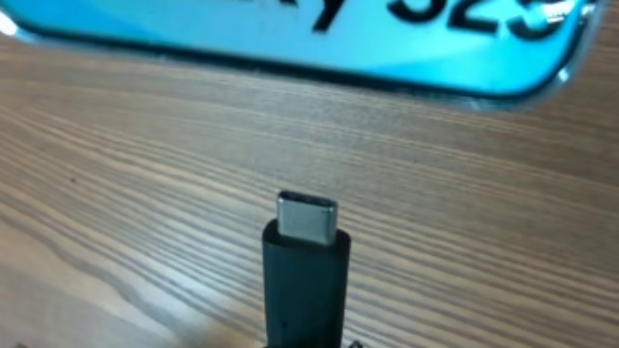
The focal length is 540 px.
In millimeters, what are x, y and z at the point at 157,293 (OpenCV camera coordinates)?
(-117, 92, 413)

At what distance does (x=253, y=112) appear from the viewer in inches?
13.95

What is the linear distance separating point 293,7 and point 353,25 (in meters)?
0.04

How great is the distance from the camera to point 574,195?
0.28 meters

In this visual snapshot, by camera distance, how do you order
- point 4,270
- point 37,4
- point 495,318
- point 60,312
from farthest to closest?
point 4,270, point 60,312, point 37,4, point 495,318

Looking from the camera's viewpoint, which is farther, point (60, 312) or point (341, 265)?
point (60, 312)

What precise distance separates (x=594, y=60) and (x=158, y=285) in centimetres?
32.6

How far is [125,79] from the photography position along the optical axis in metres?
0.40

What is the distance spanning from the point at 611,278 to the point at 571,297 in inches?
0.84

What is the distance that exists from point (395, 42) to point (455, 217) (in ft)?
0.34

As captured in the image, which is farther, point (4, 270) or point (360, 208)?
point (4, 270)

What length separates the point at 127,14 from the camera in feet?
1.28

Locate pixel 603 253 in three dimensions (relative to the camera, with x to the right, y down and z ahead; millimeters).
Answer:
(148, 40, 272)

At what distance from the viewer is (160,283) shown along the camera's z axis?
1.345ft

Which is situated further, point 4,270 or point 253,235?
point 4,270

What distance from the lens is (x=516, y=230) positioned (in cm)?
28.9

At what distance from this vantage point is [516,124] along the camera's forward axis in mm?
283

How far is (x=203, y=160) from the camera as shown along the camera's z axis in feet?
1.24

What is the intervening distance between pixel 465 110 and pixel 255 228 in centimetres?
15.7

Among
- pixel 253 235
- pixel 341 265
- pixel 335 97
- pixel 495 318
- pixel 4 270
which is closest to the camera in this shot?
pixel 341 265

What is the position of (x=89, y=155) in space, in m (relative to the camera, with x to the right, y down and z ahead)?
(-0.176, -0.015, 0.428)

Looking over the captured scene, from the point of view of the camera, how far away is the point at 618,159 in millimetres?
264

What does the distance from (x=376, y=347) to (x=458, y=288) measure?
66mm
